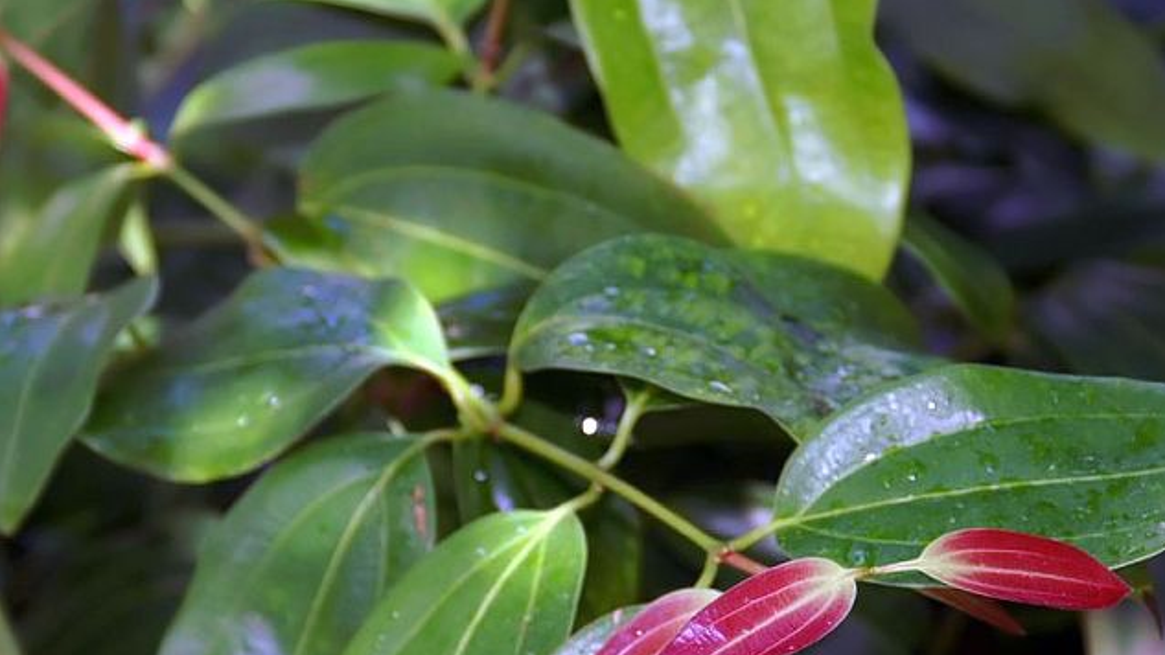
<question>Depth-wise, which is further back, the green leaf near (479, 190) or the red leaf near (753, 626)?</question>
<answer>The more distant is the green leaf.</answer>
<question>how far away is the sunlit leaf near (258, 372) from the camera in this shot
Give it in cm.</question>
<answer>It's roughly 58.8 centimetres from the lens.</answer>
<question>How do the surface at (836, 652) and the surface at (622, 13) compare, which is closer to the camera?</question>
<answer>Pretty sure it's the surface at (622, 13).</answer>
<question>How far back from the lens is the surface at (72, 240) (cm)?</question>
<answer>The camera is 68.2 centimetres from the surface at (72, 240).</answer>
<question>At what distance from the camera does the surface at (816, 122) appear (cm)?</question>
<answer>Around 61.8 centimetres.</answer>
